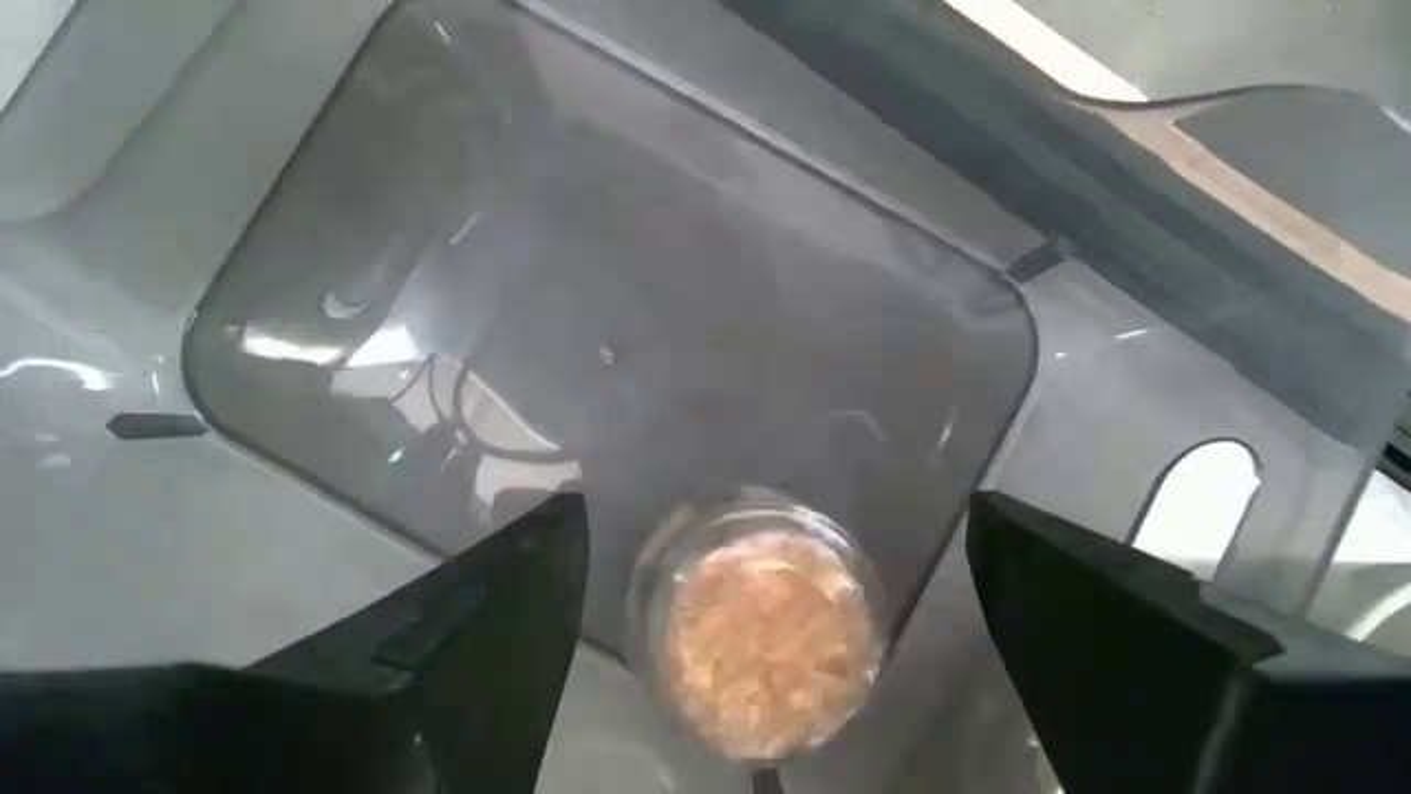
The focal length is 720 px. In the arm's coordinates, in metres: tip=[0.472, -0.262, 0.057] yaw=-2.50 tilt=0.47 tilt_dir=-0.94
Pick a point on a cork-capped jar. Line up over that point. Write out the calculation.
Cork-capped jar: pixel (757, 629)
Spot straight below the gripper: (789, 521)
Offset right in the image: about -0.006 m
Offset up in the image: about -0.014 m
Image right, in the arm's axes = (cos(yaw), sin(yaw)) = (cos(-2.50), sin(-2.50)) = (-0.801, -0.598)
Image up, in the arm's axes = (-sin(yaw), cos(yaw)) = (0.598, -0.801)
Move = offset right * image right + offset up * image up = -0.006 * (-0.801, -0.598) + (-0.014) * (0.598, -0.801) = (-0.004, 0.015) m
Target = tip + move = (0.472, -0.262) + (-0.004, 0.015) = (0.468, -0.247) m
Length of the move = sqrt((-0.004)^2 + 0.015^2) = 0.016 m
Lined up before the move (within 0.02 m)? 0.016 < 0.02, so yes
